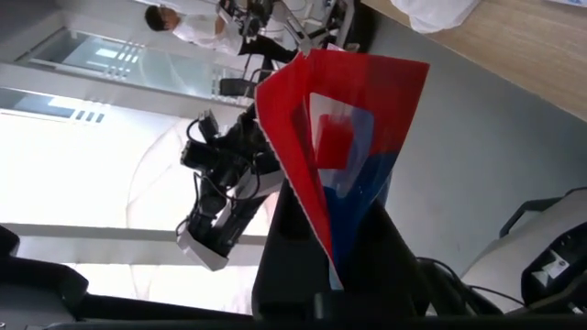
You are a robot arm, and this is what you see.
[request] Along the viewing direction, how far away is pixel column 141, row 40?
[reply] Pixel column 141, row 40 sits about 12.9 ft away.
[request] I need to know which of pixel column 243, row 186 and pixel column 561, row 204 is farther from the camera.
[reply] The more distant is pixel column 561, row 204.
[request] Give me the depth of pixel column 359, row 36.
[reply] The camera is 7.1 ft from pixel column 359, row 36.
[request] Next, the distance between pixel column 416, row 45 and pixel column 243, row 186.
[reply] About 5.1 ft apart.
[request] I'm trying to figure out if pixel column 416, row 45 or pixel column 25, row 269 is closer to the camera. Which?
[reply] Pixel column 25, row 269, it seems.
[request] Depth of pixel column 438, row 65 from the viewer?
[reply] Roughly 5.1 ft.
